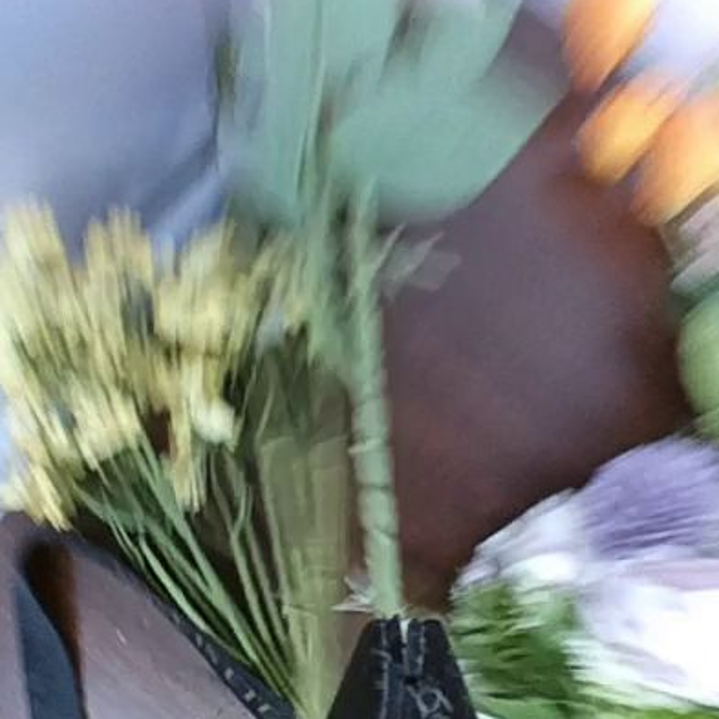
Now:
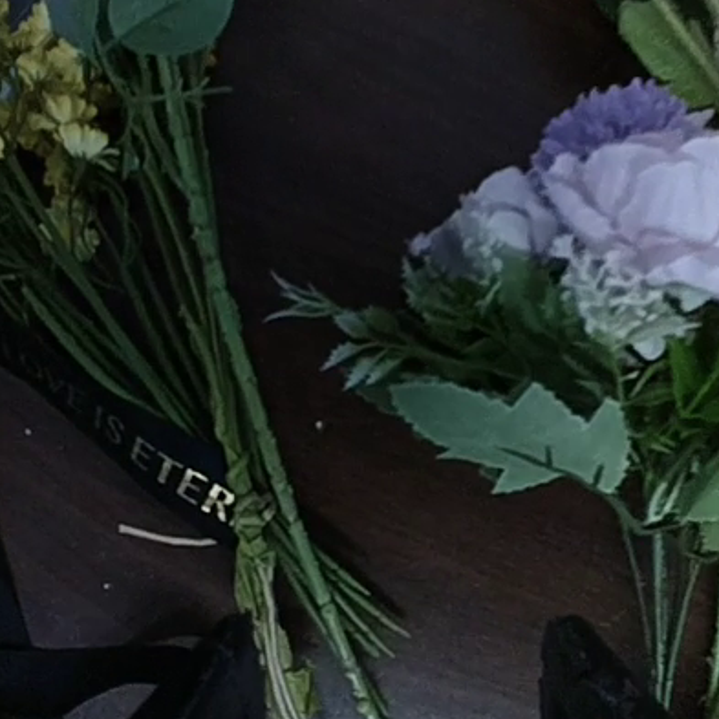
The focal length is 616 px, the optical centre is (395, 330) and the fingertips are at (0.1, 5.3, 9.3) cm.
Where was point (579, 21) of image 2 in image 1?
[648, 329]
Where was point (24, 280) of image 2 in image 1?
[142, 534]
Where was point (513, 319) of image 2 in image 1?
[539, 642]
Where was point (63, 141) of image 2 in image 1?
[190, 410]
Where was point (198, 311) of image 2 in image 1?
[296, 589]
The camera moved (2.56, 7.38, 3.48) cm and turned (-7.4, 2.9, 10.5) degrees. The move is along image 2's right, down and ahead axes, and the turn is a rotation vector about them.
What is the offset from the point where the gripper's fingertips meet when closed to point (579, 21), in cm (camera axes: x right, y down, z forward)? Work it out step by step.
Match in image 1: (648, 329)
Lens distortion: too large to triangulate
Depth ≈ 23.4 cm
Right of the camera ≈ 7.9 cm
Down from the camera ≈ -13.3 cm
Offset = (right, down, depth) - fingertips = (7.9, -13.3, 23.4) - (0.1, 5.3, 9.3) = (7.8, -18.6, 14.1) cm
Would closing now pinch that exact spot? no
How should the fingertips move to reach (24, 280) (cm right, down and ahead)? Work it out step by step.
Match in image 1: (142, 534)
Lens distortion: too large to triangulate
Depth ≈ 16.3 cm
Right of the camera ≈ -11.2 cm
Down from the camera ≈ -1.5 cm
Offset = (right, down, depth) - fingertips = (-11.2, -1.5, 16.3) - (0.1, 5.3, 9.3) = (-11.3, -6.8, 7.0) cm
Would closing now pinch that exact spot? no
